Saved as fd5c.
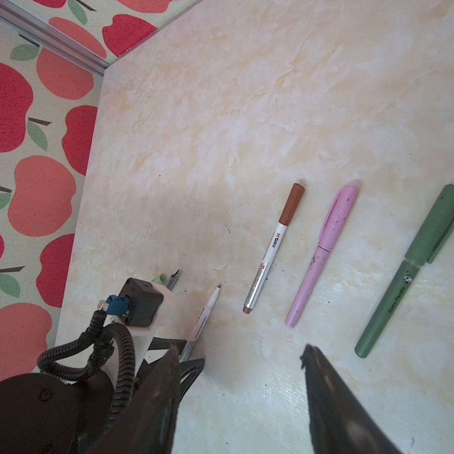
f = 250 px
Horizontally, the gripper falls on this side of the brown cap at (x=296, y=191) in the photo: left
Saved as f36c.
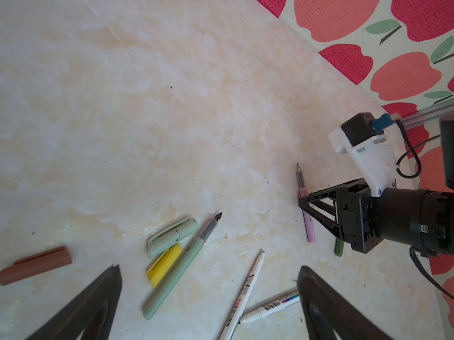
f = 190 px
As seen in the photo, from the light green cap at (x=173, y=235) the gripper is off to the right.
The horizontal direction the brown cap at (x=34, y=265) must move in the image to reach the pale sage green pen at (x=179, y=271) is right.
